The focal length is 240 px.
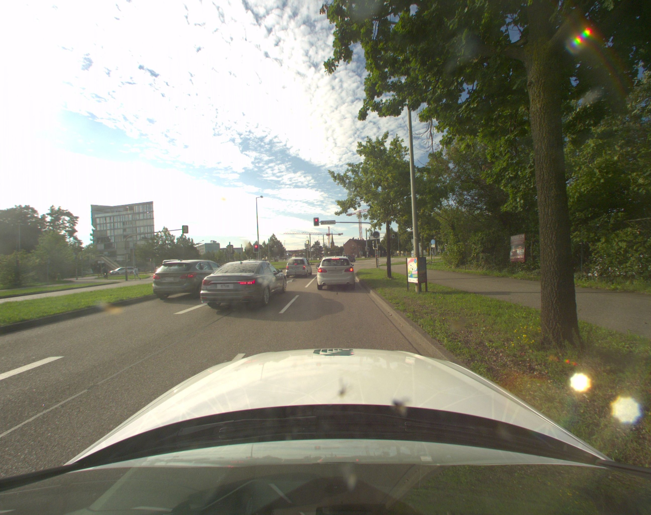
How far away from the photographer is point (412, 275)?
28.1 feet

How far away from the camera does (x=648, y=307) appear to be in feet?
15.9

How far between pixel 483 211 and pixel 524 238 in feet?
7.70

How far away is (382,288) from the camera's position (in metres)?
9.72

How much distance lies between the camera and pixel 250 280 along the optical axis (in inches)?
278

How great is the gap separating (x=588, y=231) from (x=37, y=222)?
3238 inches

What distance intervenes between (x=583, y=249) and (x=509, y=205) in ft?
14.4

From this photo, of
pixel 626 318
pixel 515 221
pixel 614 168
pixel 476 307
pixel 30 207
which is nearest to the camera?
pixel 626 318

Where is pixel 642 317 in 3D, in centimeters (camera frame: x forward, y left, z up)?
(430, -552, -106)

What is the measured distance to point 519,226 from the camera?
37.1 feet

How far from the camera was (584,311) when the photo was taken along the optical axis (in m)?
4.97

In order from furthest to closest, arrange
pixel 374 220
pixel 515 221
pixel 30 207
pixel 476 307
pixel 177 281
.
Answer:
pixel 30 207 → pixel 374 220 → pixel 515 221 → pixel 177 281 → pixel 476 307

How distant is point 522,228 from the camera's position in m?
10.9

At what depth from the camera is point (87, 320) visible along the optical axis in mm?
6534

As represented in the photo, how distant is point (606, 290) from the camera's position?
6.50 metres

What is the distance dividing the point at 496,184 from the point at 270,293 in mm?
7318

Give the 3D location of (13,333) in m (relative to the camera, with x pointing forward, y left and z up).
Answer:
(5.52, 7.18, -1.73)

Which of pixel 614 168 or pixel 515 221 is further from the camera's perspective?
pixel 515 221

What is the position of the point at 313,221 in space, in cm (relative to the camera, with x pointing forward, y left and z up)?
(2828, 190, 396)

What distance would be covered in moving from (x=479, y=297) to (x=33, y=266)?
43.0 meters

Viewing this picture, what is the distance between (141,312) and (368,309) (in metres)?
6.80

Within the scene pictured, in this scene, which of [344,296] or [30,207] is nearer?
[344,296]

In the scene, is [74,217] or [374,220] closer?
[374,220]
